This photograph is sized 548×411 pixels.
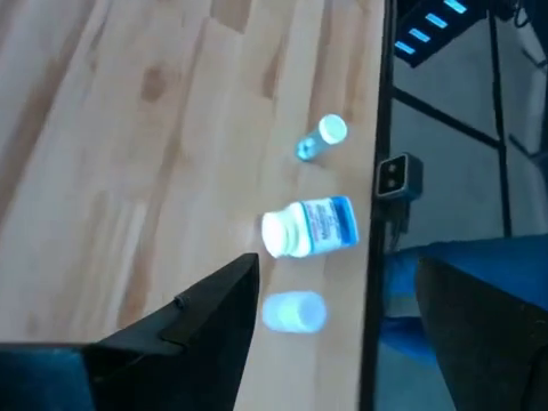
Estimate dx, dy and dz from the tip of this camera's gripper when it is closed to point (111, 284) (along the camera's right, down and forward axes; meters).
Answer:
(-0.145, 0.041, 0.188)

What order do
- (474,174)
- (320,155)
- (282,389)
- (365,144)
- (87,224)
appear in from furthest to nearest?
(474,174)
(365,144)
(320,155)
(282,389)
(87,224)

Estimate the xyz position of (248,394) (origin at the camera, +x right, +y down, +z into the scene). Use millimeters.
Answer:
(-21, 161, 316)

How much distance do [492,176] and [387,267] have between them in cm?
178.9

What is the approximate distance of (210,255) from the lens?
33.1 cm

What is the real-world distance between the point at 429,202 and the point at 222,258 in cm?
148.0

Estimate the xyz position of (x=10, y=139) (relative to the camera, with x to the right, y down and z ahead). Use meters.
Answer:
(-0.194, -0.049, 0.293)

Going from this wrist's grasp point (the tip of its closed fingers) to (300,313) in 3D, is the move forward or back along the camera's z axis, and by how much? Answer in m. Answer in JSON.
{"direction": "forward", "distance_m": 0.176}

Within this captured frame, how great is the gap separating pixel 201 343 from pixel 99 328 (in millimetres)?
260

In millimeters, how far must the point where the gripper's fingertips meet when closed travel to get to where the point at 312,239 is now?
222

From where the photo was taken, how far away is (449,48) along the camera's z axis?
76.74 inches

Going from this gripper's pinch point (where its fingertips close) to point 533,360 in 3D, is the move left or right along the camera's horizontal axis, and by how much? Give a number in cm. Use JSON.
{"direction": "right", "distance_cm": 2.1}

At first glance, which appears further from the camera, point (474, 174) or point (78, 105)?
point (474, 174)

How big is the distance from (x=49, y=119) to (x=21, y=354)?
1.048ft

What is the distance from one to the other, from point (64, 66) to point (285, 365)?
31.8cm

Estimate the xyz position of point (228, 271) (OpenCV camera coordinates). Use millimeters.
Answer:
(-11, 16, 92)

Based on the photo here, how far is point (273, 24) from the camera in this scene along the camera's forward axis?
1.380ft

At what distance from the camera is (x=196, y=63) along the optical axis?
1.212 ft

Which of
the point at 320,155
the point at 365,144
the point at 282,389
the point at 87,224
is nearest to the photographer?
the point at 87,224

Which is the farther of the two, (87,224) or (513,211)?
(513,211)

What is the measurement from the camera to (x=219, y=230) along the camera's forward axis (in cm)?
34.0

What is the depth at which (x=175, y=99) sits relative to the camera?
35.2 cm

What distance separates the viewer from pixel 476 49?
2060 mm

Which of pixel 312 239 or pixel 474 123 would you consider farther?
pixel 474 123

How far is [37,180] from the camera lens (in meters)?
0.293

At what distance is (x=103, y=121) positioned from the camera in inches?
12.68

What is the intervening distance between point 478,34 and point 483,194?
104.4cm
